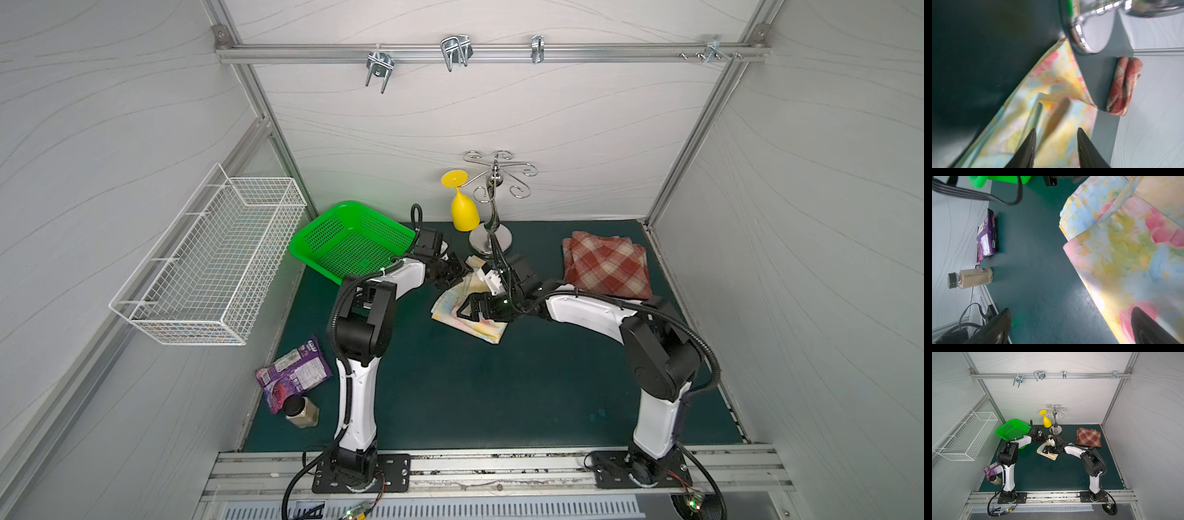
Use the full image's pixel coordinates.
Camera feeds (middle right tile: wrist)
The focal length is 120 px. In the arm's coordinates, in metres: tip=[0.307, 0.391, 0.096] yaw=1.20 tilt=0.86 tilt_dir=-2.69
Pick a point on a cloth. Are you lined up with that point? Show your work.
Cloth: pixel (1136, 253)
Spot straight below the gripper: (1094, 301)
Gap right in the image ~ 0.037 m
Gap up in the image ~ 0.049 m
Image right, in the arm's axes = (cos(yaw), sin(yaw)) = (cos(1.20), sin(1.20)) = (0.362, 0.932)
Image up, in the arm's axes = (-sin(yaw), cos(yaw)) = (-0.932, 0.362)
Move = gap right * image right + gap up * image up = 0.037 * (0.362, 0.932) + 0.049 * (-0.932, 0.362) = (-0.032, 0.052) m
Target = tip + move = (0.307, 0.391) + (-0.032, 0.052) = (0.275, 0.443) m
Length of the move = sqrt((-0.032)**2 + 0.052**2) = 0.061 m
Lined up (within 0.02 m)? 0.061 >= 0.02, so no
